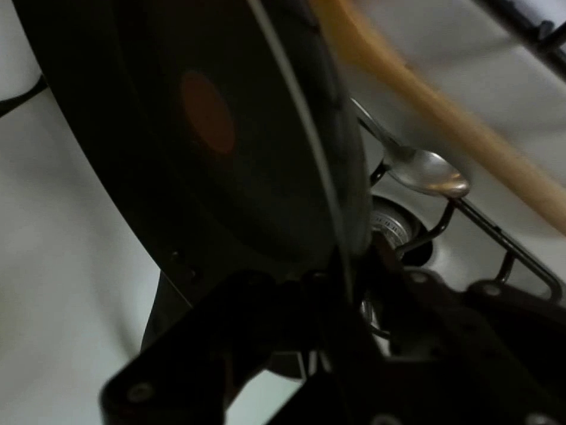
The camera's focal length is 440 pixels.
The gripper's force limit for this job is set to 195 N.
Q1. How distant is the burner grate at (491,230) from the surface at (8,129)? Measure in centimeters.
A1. I get 50.7 cm.

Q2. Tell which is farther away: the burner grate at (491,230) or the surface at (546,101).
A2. Looks like the burner grate at (491,230).

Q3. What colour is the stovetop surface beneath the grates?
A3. The stovetop surface is white.

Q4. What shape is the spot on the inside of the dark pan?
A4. Round, seen as an oval

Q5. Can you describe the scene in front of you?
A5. I'm looking at a gas stove at close range, with a dark pan tilted up on its side near my gripper. A metal spoon and a long wooden handle or utensil are to the right of the pan, near a burner and its black grate.

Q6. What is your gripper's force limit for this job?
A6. 195 N

